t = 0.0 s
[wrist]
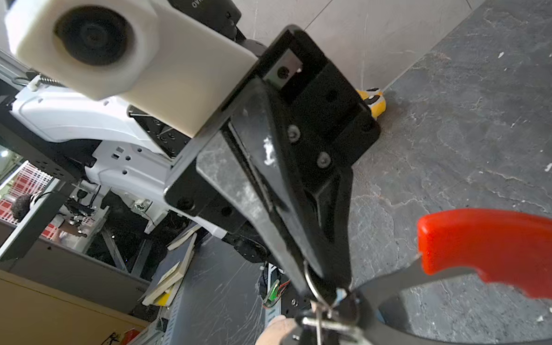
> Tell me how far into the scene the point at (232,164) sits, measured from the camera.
5.1 inches
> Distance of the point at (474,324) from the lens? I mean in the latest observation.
11.0 inches
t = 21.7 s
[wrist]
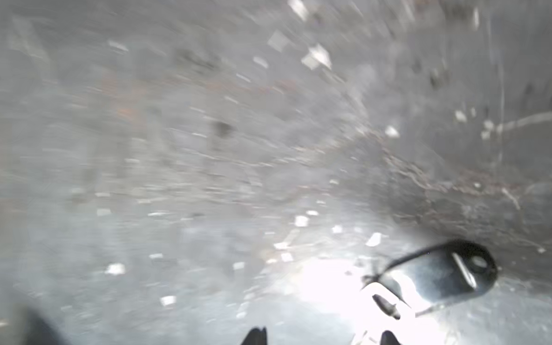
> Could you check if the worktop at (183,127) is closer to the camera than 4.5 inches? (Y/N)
N
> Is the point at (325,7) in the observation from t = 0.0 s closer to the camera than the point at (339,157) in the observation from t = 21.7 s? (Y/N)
N
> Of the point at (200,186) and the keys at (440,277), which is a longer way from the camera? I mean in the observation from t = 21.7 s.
the point at (200,186)
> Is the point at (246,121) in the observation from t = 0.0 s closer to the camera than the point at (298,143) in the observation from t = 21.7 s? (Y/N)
Y
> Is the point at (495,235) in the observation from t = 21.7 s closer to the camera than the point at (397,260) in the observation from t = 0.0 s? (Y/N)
Y
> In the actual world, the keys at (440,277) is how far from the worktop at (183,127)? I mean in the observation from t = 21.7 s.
6.0 inches
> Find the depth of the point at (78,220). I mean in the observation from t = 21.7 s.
10.1 inches
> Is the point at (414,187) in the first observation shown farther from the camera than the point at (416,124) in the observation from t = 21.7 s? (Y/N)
Y
